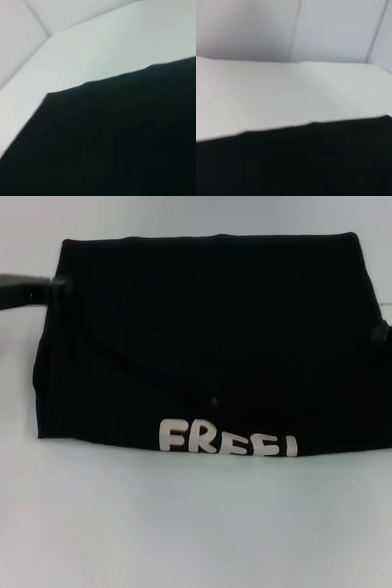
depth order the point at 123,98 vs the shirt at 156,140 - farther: the point at 123,98
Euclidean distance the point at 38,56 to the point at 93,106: 54.5 cm
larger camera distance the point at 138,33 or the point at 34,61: the point at 34,61
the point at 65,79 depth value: 73.5 cm
